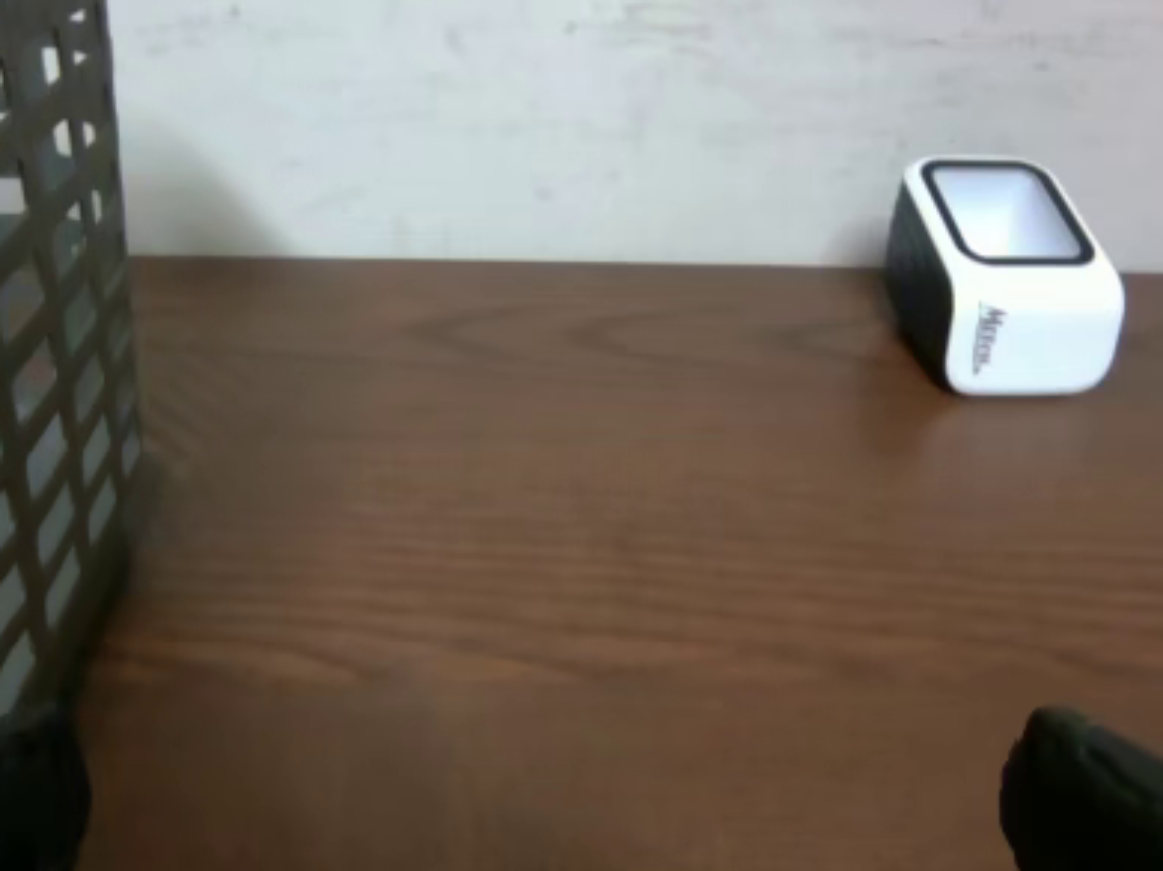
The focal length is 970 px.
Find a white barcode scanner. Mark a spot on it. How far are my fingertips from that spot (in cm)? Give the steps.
Where the fingertips would meet: at (530, 759), depth ≈ 9.5 cm
White barcode scanner: at (997, 272), depth ≈ 46.4 cm
Forward = object depth − fingertip depth = 46.4 − 9.5 = 36.9 cm
Right of the fingertips ≈ 22.1 cm
Down from the fingertips ≈ -10.4 cm
Total distance = √(forward² + right² + down²) = √(36.9² + 22.1² + (-10.4)²) = 44.3 cm
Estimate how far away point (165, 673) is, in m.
0.32
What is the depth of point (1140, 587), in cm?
36.9
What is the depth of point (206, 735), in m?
0.30
